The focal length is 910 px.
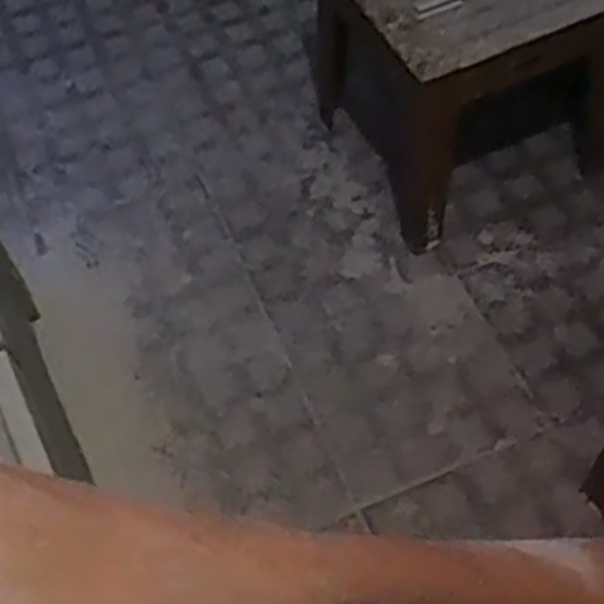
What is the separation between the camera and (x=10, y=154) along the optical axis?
2044mm

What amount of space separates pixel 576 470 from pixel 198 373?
73.6cm

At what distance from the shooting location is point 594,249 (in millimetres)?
1816

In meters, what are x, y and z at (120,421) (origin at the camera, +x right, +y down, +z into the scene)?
(-0.342, 0.227, 1.729)

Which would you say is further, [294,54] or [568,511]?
[294,54]

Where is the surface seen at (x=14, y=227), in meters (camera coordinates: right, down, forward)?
(-0.608, -0.156, 1.975)

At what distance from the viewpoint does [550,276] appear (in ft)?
5.932

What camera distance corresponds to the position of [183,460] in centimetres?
170.3

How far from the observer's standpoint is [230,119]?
216.0 centimetres

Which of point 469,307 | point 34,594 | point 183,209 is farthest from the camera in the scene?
point 183,209

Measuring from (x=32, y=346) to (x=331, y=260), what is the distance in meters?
0.611

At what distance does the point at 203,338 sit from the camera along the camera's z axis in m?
1.801

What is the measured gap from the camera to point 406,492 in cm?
159.5

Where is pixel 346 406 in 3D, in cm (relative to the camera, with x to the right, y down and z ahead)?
(8.4, 20.0, 172.1)

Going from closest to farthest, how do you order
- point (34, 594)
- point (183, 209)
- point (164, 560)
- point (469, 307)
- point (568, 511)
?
point (34, 594), point (164, 560), point (568, 511), point (469, 307), point (183, 209)

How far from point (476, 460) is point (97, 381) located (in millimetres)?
731

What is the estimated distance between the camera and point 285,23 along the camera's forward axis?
85.07 inches

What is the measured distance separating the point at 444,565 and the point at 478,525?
1.395 m

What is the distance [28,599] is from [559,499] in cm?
153.0

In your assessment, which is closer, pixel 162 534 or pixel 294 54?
pixel 162 534

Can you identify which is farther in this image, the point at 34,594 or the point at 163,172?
the point at 163,172

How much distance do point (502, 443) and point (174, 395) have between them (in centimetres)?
62.8

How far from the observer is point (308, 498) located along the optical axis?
65.35 inches
